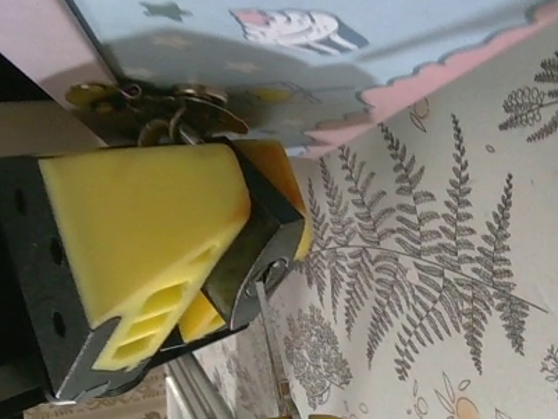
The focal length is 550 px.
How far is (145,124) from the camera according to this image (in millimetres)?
126

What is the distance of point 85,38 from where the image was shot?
89mm

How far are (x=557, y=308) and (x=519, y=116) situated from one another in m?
0.050

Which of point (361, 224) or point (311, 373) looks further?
point (311, 373)

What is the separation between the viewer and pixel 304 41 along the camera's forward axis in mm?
88

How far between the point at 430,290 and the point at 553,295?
5.0 centimetres

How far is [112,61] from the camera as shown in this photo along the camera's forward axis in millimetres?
100

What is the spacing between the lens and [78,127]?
0.164 meters

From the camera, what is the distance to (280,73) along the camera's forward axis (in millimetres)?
102

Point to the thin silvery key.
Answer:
(272, 351)

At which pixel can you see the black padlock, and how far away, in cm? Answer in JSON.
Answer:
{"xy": [267, 228], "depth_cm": 10.4}

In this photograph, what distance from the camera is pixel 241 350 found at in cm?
39.0

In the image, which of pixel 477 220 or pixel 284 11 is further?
pixel 477 220

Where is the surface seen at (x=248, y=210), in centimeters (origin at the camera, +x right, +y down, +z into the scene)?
(-0.6, 0.0, 10.5)

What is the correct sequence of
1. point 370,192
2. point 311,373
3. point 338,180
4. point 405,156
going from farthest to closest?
point 311,373, point 338,180, point 370,192, point 405,156

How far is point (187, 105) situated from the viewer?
117 millimetres

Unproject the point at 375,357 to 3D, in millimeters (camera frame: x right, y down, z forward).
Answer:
(39, 60, 218)

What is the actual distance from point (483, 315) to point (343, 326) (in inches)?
3.59

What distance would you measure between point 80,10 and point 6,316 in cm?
9.3
